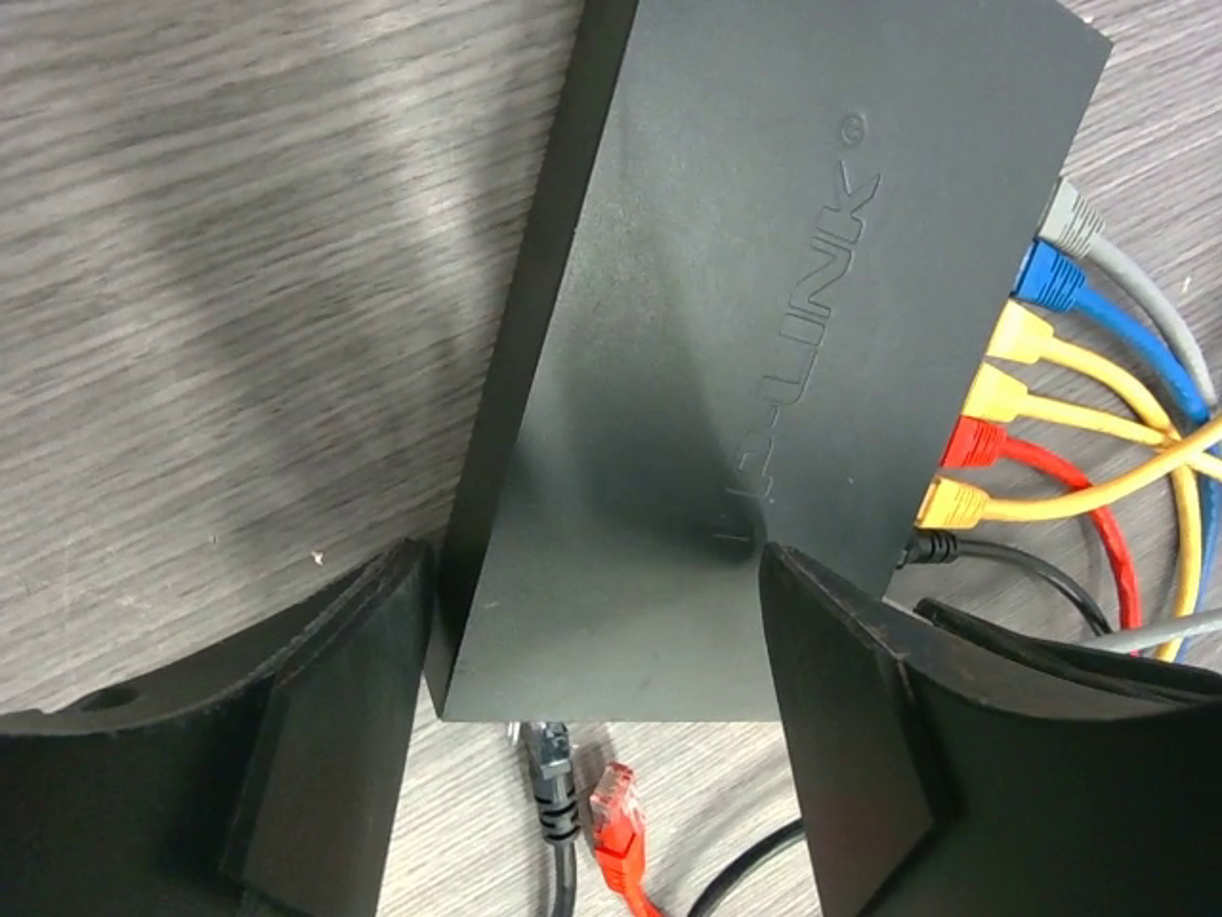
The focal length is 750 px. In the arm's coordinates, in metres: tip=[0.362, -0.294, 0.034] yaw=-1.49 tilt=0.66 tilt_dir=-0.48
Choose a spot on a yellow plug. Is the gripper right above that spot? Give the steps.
Yellow plug: pixel (1020, 339)
Spot straight below the gripper: (595, 554)
Error right in the image ≈ 0.109 m
Error up in the image ≈ 0.036 m
Image right, in the arm's axes = (cos(yaw), sin(yaw)) = (cos(-1.49), sin(-1.49)) = (0.081, -0.997)
Image up, in the arm's axes = (-sin(yaw), cos(yaw)) = (0.997, 0.081)
Move = error right × image right + error up × image up = 0.109 × (0.081, -0.997) + 0.036 × (0.997, 0.081) = (0.045, -0.106) m
Target = tip + move = (0.362, -0.294) + (0.045, -0.106) = (0.407, -0.400) m
Length of the move = √(0.045² + (-0.106)²) = 0.115 m
Lined up (within 0.02 m)? 0.115 ≥ 0.02, so no
